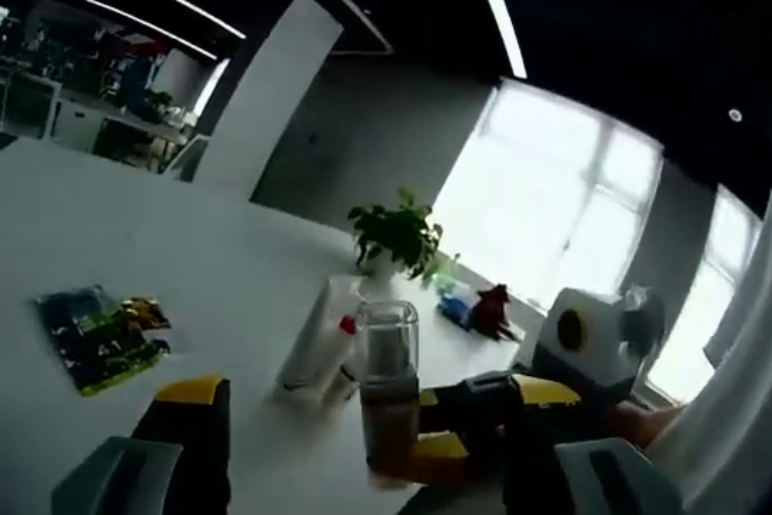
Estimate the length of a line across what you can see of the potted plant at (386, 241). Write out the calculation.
Real span ≈ 29.2 cm
Edge pixels: (359, 253), (429, 223)
Span in the image = √((429 - 359)² + (253 - 223)²) = 76 px
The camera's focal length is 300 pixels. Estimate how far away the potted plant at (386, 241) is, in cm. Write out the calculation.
Distance from the camera = focal length × real span / span in the image = 300 × 29.2 / 76 = 115.3 cm
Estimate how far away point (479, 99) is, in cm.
258.2
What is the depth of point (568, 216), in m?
2.062
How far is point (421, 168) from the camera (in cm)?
280.1
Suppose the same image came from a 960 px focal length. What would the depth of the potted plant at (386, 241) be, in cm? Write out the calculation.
Distance from the camera = focal length × real span / span in the image = 960 × 29.2 / 76 = 368.8 cm
